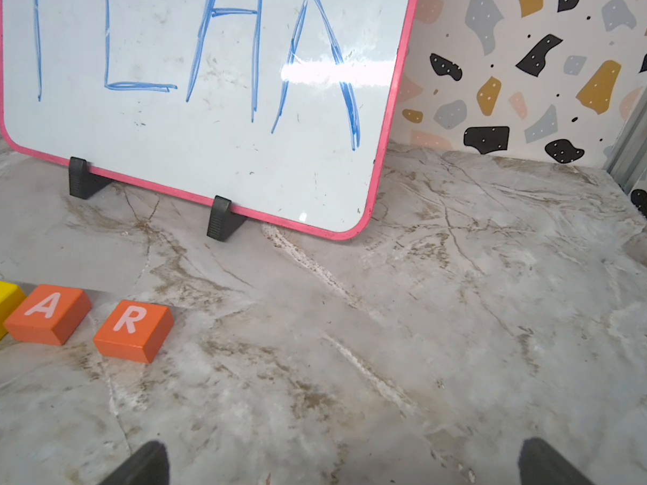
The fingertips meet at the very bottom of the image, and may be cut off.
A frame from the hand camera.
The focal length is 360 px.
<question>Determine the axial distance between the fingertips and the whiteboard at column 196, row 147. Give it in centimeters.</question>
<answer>22.6 centimeters</answer>
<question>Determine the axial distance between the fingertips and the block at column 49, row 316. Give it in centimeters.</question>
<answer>10.8 centimeters</answer>
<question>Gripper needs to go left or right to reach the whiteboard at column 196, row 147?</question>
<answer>Left</answer>
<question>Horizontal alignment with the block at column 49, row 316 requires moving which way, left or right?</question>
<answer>Left</answer>
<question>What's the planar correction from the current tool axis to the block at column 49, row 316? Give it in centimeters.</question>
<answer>Left by 17.4 centimeters, down by 3.6 centimeters</answer>
